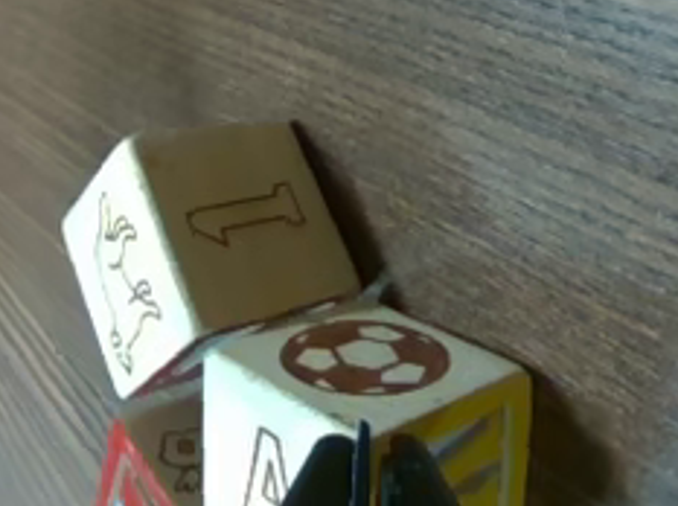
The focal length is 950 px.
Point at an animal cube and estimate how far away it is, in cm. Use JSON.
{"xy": [202, 239], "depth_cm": 12.8}
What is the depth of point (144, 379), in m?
0.133
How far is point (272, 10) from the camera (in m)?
0.144
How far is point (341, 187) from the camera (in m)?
0.139
